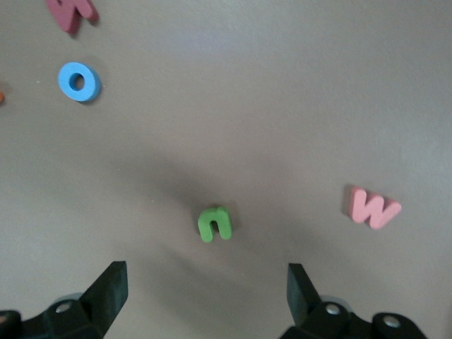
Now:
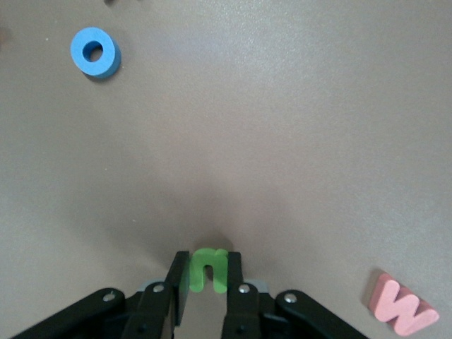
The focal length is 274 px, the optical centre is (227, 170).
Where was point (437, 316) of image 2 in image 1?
[400, 207]
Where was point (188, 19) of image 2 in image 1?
[142, 30]
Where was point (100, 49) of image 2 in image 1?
[82, 78]
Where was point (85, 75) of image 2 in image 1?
[77, 101]
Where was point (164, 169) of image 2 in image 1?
[162, 156]
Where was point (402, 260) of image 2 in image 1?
[365, 173]
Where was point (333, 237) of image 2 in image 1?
[307, 170]
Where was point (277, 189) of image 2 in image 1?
[253, 146]
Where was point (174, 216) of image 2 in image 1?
[181, 189]
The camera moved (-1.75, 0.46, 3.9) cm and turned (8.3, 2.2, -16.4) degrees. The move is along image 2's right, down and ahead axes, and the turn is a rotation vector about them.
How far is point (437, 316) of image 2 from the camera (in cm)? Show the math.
Match in image 1: (400, 207)
Lens distortion: small
Corrected for the turn = (400, 207) rotated by (-8.3, -2.2, 16.4) degrees = (369, 294)
Shift in x = 369 − 437 = -68 px
Pixels from centre = 369 − 227 = 142 px
Depth = (focal length × move right − pixels from centre × move ahead) ÷ shift = (274 × (-1.75) − 142 × 3.9) ÷ (-68) = (-479.5 − 553.8) ÷ (-68) = -1033.3 ÷ (-68) = 15.2 cm
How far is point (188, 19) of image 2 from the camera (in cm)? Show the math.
Match in image 1: (142, 30)
Lens distortion: small
Corrected for the turn = (142, 30) rotated by (-8.3, -2.2, 16.4) degrees = (172, 57)
Shift in y = 57 − 19 = 38 px
Pixels from centre = 57 − 170 = -113 px
Depth = (focal length × move down − pixels from centre × move ahead) ÷ shift = (274 × 0.46 − (-113) × 3.9) ÷ 38 = (126.04 − (-440.7)) ÷ 38 = 566.74 ÷ 38 = 14.9 cm
